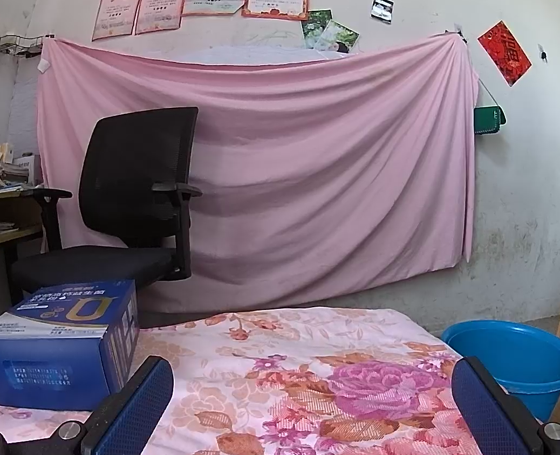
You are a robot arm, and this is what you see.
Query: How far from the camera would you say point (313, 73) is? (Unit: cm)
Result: roughly 118.9 centimeters
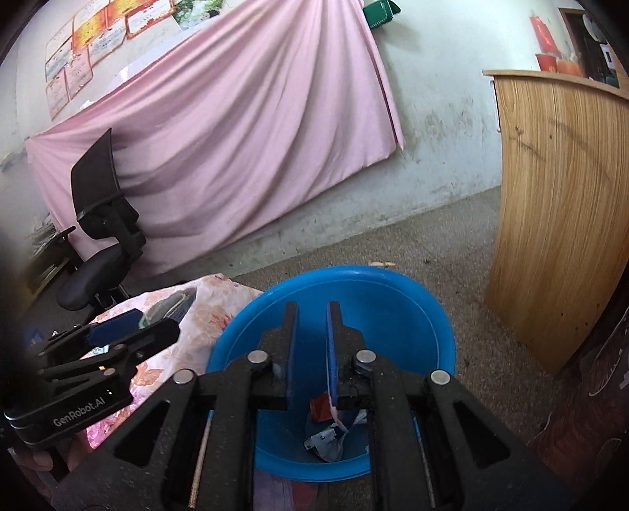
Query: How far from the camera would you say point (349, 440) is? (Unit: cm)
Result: roughly 30.6 centimeters
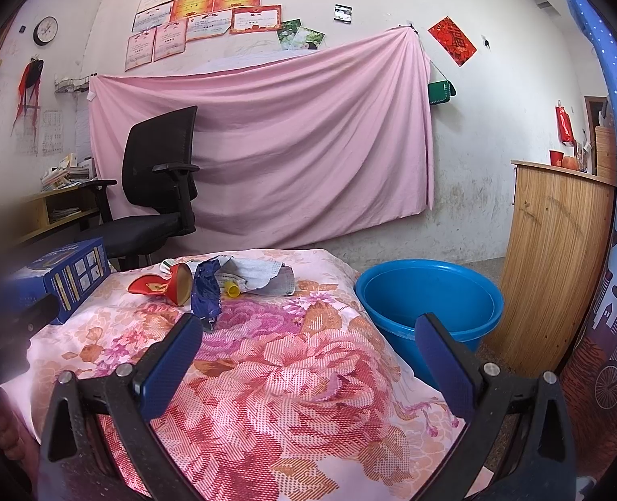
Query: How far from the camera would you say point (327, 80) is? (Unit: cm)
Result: roughly 98.9 centimeters
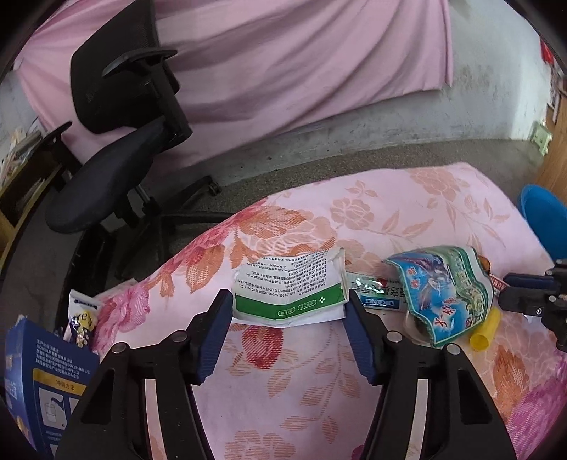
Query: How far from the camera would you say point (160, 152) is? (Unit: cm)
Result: roughly 42.8 centimeters
